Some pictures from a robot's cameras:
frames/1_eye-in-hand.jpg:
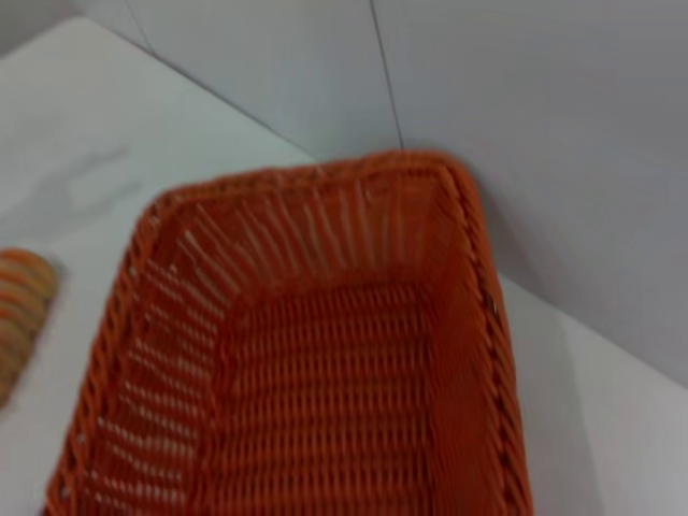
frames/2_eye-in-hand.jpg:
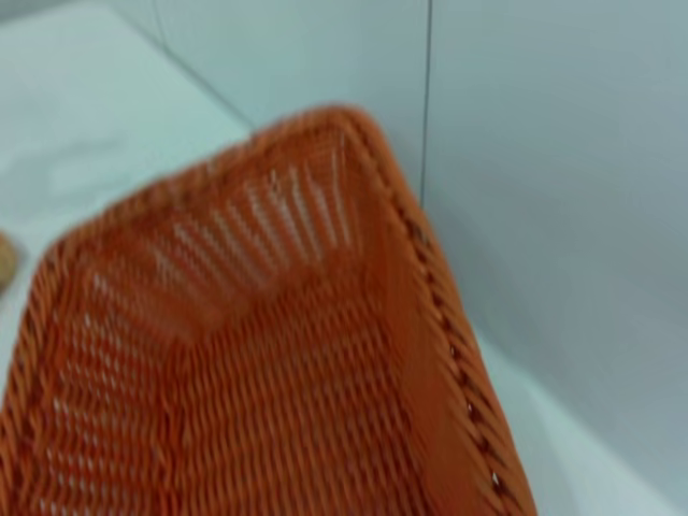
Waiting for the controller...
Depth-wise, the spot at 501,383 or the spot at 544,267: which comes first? the spot at 544,267
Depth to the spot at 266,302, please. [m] 0.463 m
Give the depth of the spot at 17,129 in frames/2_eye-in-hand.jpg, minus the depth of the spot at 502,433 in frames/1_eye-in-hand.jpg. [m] 0.364 m
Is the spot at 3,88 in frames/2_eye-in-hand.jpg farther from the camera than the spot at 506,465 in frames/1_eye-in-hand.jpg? yes
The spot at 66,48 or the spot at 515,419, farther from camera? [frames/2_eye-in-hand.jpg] the spot at 66,48
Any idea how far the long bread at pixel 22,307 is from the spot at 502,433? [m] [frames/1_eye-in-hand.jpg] 0.380 m
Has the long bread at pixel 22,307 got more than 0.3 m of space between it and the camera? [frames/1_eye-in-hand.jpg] yes
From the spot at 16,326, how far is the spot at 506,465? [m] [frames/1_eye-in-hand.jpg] 0.379 m
